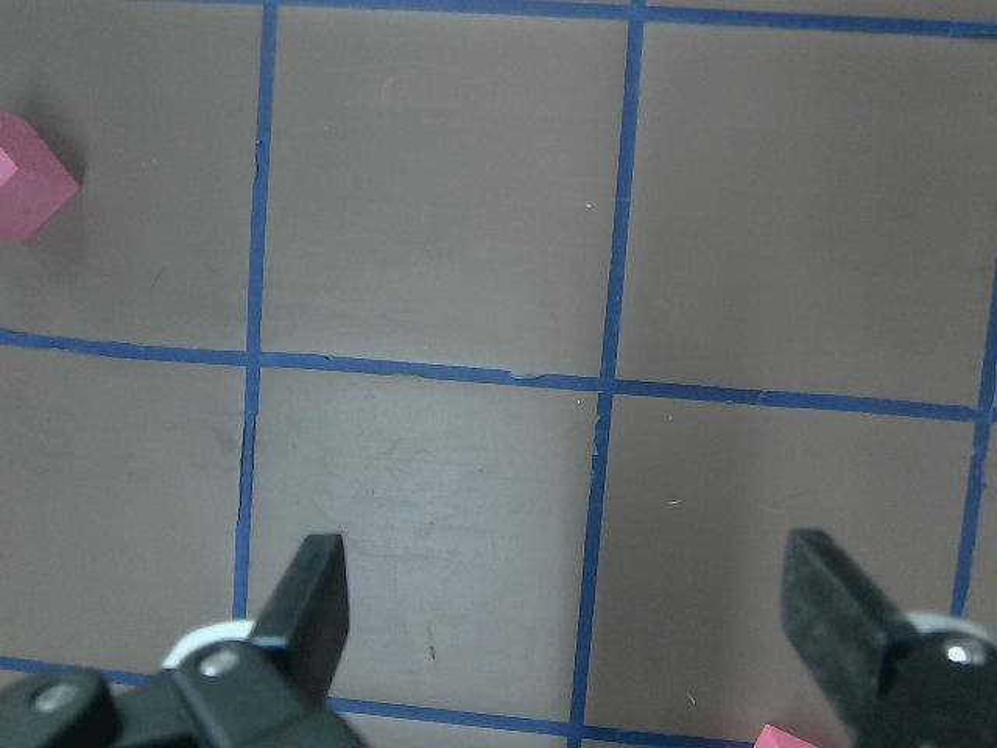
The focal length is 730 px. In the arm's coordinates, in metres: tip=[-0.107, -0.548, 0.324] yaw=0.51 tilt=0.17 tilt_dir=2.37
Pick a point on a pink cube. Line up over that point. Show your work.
Pink cube: at (24, 178)
Going straight down, the gripper lands at: (564, 408)
Offset right in the picture ~ -0.327 m
Offset up in the picture ~ 0.149 m
Picture right, in the arm's axes = (cos(yaw), sin(yaw)) = (cos(0.51), sin(0.51)) = (0.873, 0.488)
Picture up, in the arm's axes = (-sin(yaw), cos(yaw)) = (-0.488, 0.873)
Move = offset right * picture right + offset up * picture up = -0.327 * (0.873, 0.488) + 0.149 * (-0.488, 0.873) = (-0.358, -0.029) m
Goal = tip + move = (-0.107, -0.548) + (-0.358, -0.029) = (-0.465, -0.577) m
Length of the move = sqrt((-0.358)**2 + (-0.029)**2) = 0.359 m
Lined up before the move (within 0.02 m)? 0.359 >= 0.02, so no
